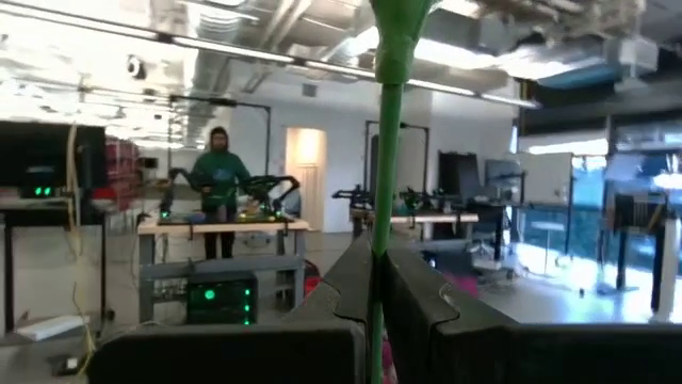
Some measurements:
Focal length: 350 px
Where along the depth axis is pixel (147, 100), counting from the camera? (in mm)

Roughly 4336 mm.

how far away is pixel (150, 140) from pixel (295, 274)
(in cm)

Roughly 287.2 cm.

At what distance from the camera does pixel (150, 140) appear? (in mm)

Roughly 4336 mm.

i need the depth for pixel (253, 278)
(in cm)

Roughly 245.4 cm.

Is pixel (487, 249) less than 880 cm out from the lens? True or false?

True.

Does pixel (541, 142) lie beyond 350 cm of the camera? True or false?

True.

